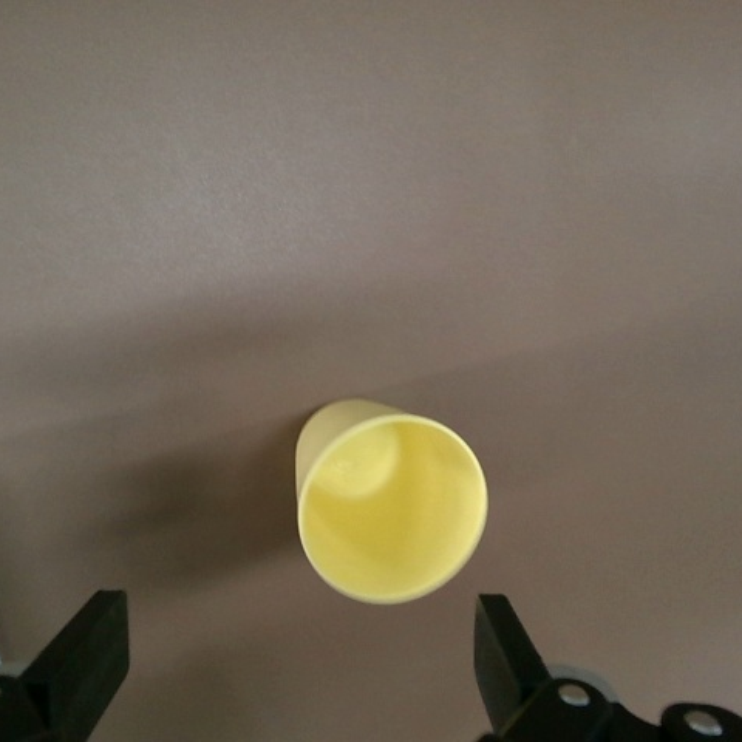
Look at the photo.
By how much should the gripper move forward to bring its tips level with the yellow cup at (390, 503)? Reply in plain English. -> I'd say 143 mm.
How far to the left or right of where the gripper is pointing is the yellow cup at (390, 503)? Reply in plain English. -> Roughly 35 mm to the right.
